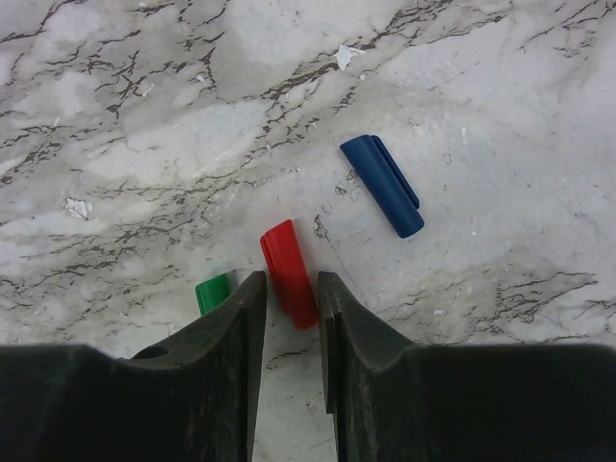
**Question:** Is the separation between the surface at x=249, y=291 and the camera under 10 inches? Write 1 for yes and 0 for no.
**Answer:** 1

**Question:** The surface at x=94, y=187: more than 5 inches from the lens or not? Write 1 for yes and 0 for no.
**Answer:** 1

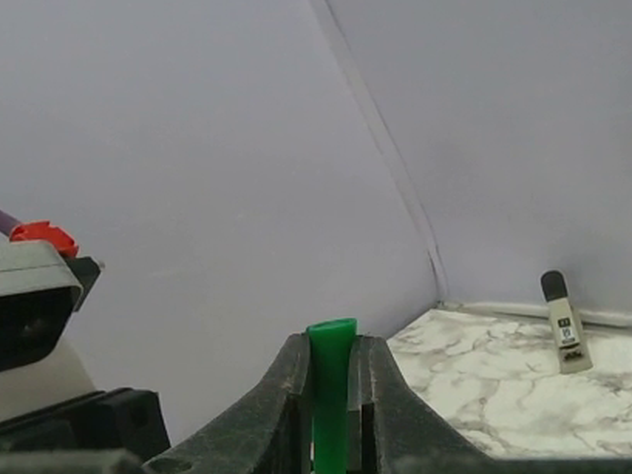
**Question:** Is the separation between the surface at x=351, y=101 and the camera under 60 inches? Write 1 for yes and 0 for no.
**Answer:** 1

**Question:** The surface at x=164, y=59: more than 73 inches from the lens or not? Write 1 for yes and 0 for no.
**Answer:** 0

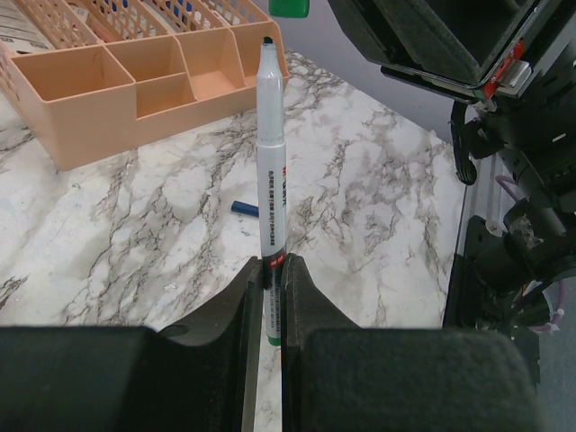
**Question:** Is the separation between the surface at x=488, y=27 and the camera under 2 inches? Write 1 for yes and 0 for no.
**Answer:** 0

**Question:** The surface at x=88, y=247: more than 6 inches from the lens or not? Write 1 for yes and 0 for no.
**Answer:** 1

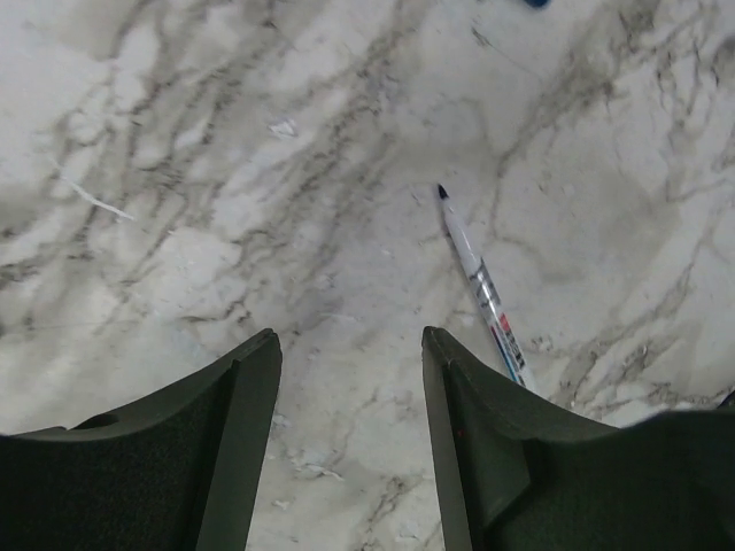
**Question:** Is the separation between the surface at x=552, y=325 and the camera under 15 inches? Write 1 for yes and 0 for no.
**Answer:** 1

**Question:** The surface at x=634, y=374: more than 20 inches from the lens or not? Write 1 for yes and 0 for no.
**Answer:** 0

